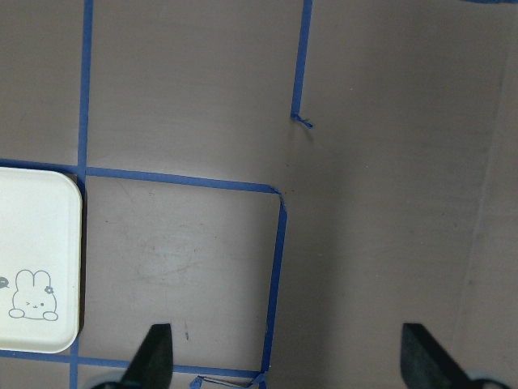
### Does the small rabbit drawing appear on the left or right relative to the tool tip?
left

